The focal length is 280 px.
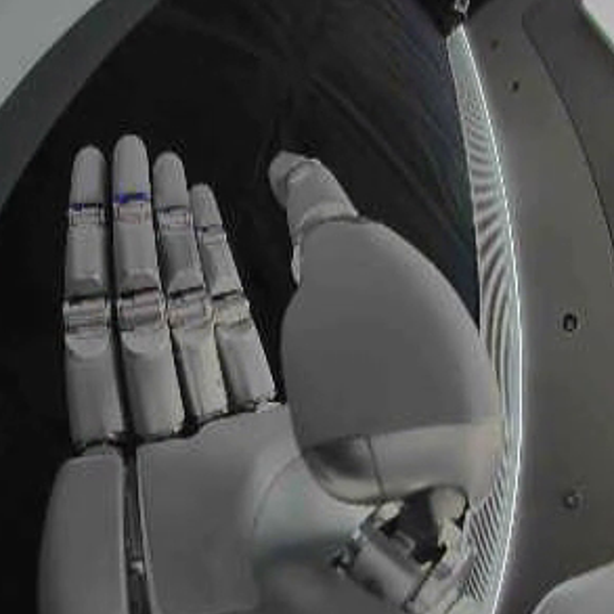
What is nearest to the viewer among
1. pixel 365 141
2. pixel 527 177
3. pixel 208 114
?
pixel 208 114

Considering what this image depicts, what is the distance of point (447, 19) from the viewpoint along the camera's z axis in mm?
2057

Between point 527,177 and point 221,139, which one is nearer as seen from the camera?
point 221,139

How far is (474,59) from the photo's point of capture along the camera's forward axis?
183.8 centimetres

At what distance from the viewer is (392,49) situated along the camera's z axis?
1282 millimetres

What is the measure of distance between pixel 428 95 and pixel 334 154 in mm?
1067

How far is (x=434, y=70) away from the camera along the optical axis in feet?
5.291

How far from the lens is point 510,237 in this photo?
1.337 metres

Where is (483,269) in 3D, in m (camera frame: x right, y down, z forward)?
(0.929, -0.126, 1.328)

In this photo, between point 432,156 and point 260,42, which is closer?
point 260,42

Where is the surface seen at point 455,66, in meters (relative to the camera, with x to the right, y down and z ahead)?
(1.375, -1.624, 1.910)

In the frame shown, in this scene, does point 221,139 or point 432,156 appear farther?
point 432,156

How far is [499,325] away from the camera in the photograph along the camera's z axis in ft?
3.953

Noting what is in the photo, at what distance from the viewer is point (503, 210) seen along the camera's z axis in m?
1.383

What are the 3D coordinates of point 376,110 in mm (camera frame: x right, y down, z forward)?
(314, -667, 1067)

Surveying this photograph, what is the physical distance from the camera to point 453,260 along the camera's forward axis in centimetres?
127.9

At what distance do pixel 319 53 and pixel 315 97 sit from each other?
0.211 metres

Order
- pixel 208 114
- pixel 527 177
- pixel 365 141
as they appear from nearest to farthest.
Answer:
pixel 208 114 < pixel 365 141 < pixel 527 177

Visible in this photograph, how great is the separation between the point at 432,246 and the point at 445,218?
0.695 ft

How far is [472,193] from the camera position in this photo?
1.491m

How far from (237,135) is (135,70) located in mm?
314

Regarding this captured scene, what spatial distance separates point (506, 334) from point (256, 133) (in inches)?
51.34

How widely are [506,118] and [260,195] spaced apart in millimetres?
1847
